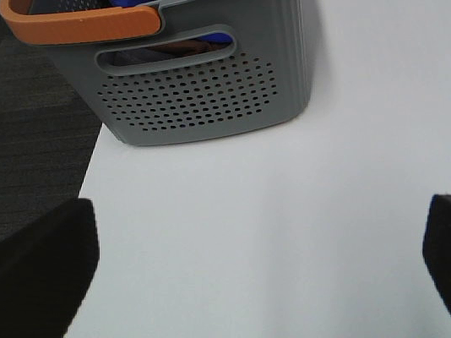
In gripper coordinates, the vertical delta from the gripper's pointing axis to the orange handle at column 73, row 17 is three centimetres up.
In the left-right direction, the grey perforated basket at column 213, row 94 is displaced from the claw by four centimetres left.
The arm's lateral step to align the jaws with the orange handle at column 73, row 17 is fourteen centimetres left.
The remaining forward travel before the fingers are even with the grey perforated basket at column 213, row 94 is twenty-eight centimetres.
